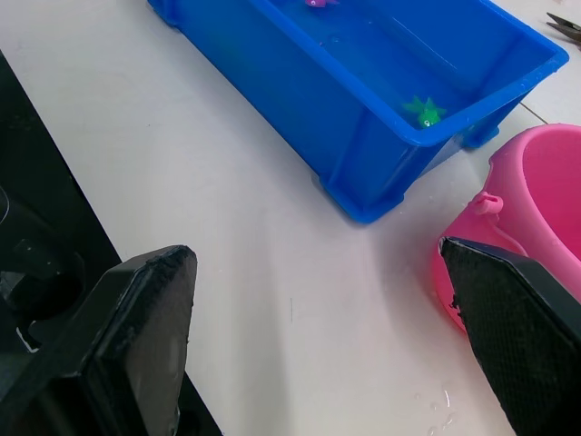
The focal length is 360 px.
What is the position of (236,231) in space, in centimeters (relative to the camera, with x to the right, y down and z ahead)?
(-3.2, 0.9, 21.3)

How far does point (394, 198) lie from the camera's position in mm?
231

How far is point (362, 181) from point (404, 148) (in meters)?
0.043

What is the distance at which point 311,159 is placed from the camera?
243mm

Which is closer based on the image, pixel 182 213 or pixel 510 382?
pixel 510 382

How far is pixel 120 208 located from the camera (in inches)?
8.23

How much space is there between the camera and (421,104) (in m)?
0.302

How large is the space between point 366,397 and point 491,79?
0.883ft

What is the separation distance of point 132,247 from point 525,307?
0.187 meters

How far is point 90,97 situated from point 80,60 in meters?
0.042

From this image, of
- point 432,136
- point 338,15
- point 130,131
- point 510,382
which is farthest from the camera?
point 338,15

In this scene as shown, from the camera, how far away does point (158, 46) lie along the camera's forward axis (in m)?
0.291

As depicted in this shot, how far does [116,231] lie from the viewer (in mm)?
203

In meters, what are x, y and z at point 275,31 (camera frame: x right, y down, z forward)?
(-0.008, -0.104, 0.201)

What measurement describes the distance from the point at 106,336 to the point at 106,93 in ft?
0.824

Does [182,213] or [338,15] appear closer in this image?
[182,213]

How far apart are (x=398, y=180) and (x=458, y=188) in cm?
8.7

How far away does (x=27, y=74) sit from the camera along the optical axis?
0.253 m

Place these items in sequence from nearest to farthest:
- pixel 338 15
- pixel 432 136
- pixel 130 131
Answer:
pixel 432 136, pixel 130 131, pixel 338 15

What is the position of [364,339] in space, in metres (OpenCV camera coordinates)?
(0.040, 0.067, 0.191)

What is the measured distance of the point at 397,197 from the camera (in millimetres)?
231

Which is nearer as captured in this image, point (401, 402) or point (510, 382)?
point (510, 382)

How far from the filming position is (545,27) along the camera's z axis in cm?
44.1
